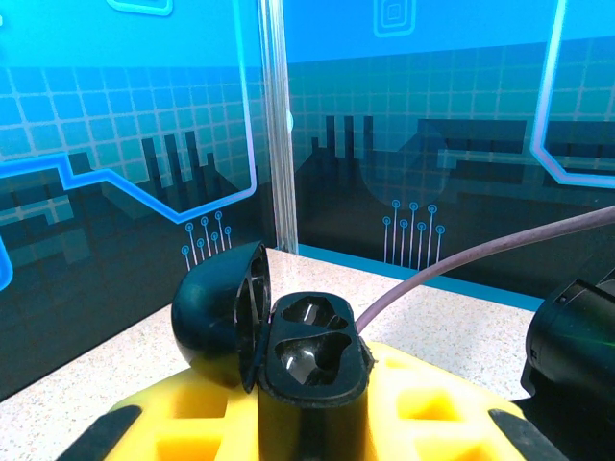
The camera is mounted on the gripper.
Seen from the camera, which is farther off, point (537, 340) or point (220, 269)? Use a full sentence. Ranking point (537, 340) and point (220, 269) by depth, the farther comes out as point (537, 340).
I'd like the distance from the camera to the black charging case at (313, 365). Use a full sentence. The black charging case at (313, 365) appears at a camera distance of 7.7 cm.
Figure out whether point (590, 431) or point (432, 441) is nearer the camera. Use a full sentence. Looking at point (432, 441) and point (590, 431), what sits nearer the lens is point (432, 441).
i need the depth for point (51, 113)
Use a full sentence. Point (51, 113) sits 48.5 cm from the camera.
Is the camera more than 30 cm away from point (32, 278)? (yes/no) yes
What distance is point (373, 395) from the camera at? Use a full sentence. The distance between the lens and point (373, 395) is 6.5 cm.
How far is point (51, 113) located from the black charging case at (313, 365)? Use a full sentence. From point (51, 113) to the black charging case at (313, 365) it is 55.9 cm.
